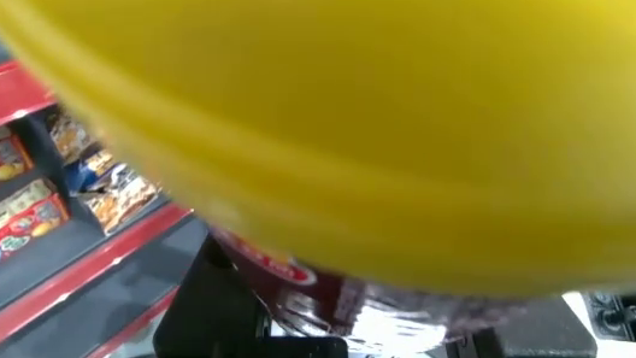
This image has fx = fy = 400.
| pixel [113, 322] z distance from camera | 32.3 inches |
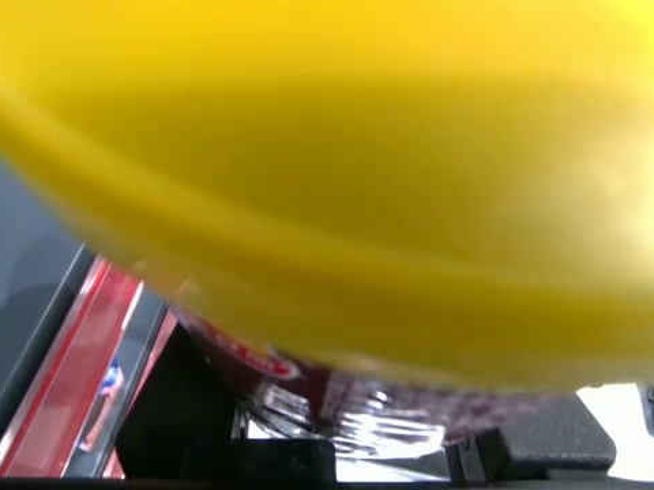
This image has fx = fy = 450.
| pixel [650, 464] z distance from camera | 16.5 inches |
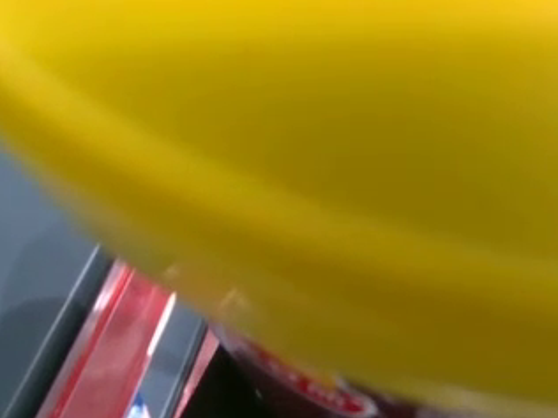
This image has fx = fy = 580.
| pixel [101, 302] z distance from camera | 9.6 inches |
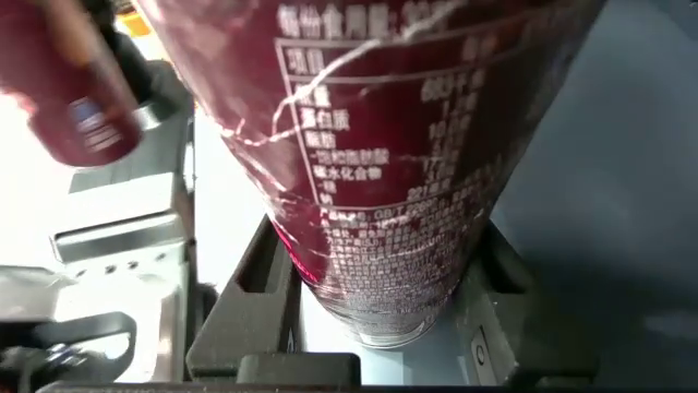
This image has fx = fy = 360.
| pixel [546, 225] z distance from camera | 8.0 inches |
